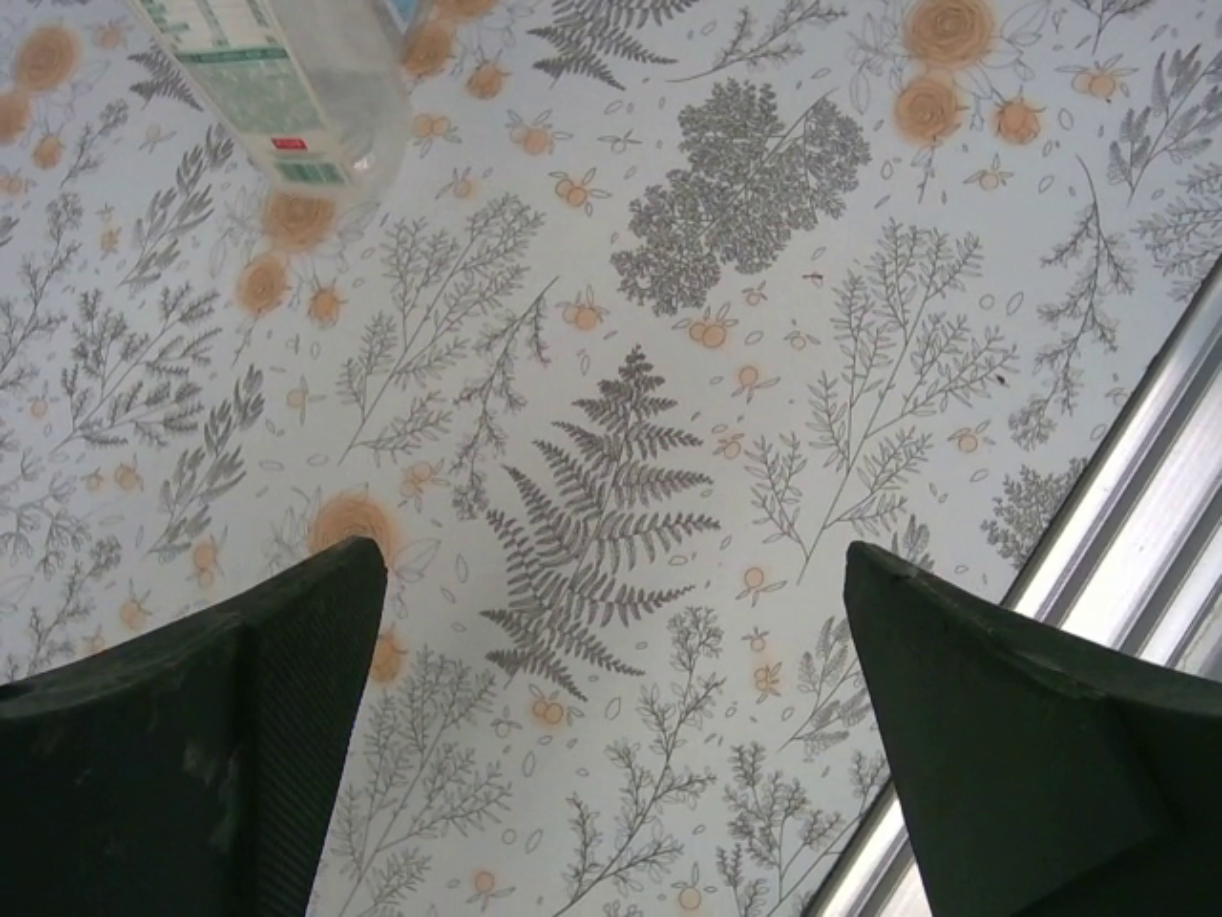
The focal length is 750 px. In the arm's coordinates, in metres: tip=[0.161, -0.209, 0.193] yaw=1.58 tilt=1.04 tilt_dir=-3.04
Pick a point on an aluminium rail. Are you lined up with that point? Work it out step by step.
Aluminium rail: pixel (1148, 516)
Where the gripper would land, going straight down: (680, 572)
Offset right in the image ~ 0.191 m
Offset up in the image ~ 0.021 m
Image right, in the arm's axes = (cos(yaw), sin(yaw)) = (cos(1.58), sin(1.58)) = (-0.009, 1.000)
Image up, in the arm's axes = (-sin(yaw), cos(yaw)) = (-1.000, -0.009)
Move = offset right * image right + offset up * image up = 0.191 * (-0.009, 1.000) + 0.021 * (-1.000, -0.009) = (-0.023, 0.191) m
New position = tip + move = (0.161, -0.209) + (-0.023, 0.191) = (0.138, -0.018) m
Distance to move = sqrt((-0.023)**2 + 0.191**2) = 0.192 m
Lined up (within 0.02 m)? 0.192 >= 0.02, so no
